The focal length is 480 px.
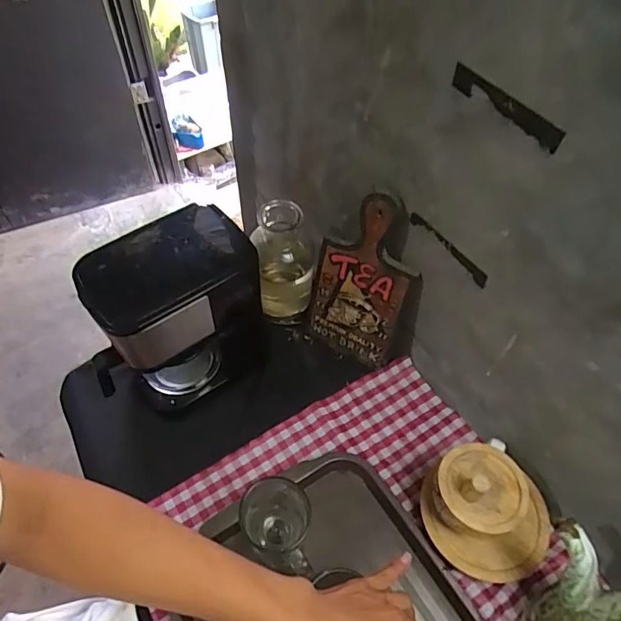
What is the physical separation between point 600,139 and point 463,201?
16.0 cm

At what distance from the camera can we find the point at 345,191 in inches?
27.38

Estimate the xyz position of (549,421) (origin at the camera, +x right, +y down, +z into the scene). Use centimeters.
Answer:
(26.9, 12.4, 55.4)

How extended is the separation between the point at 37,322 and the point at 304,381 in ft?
3.71

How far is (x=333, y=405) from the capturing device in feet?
2.35

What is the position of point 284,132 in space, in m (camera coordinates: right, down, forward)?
(-0.046, -0.308, 0.826)

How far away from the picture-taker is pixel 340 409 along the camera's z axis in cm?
71.5

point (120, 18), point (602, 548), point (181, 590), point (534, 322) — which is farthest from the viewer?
point (120, 18)

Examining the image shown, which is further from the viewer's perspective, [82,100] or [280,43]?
[82,100]

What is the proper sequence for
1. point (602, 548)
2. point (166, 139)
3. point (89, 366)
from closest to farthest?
1. point (602, 548)
2. point (89, 366)
3. point (166, 139)

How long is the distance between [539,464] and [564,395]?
0.14m

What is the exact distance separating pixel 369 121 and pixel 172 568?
49.1 cm

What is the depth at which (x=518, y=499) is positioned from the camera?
54.8 centimetres

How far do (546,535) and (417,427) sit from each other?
199 mm

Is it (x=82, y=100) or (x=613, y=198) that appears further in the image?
(x=82, y=100)

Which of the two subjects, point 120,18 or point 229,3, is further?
point 120,18

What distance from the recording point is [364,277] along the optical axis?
65.9cm

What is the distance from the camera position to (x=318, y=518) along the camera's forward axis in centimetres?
62.9

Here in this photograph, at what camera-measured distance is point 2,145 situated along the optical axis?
1.34 meters

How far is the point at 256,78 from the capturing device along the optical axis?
736mm

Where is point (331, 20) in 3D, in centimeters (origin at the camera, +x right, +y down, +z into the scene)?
(2.3, -32.8, 54.4)

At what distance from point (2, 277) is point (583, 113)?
1.71 metres

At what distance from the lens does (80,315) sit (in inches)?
59.23
